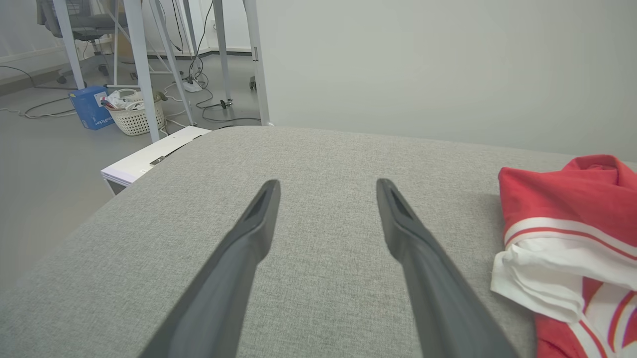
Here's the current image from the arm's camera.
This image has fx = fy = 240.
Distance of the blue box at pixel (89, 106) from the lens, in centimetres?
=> 120.9 centimetres.
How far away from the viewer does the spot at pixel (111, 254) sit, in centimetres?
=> 22.5 centimetres.
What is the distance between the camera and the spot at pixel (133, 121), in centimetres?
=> 117.9 centimetres.
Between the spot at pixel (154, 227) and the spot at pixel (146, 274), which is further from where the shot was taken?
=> The spot at pixel (154, 227).
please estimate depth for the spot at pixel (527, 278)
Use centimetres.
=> 17.2 centimetres.
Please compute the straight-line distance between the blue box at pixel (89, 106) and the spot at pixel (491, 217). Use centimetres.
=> 171.9 centimetres.
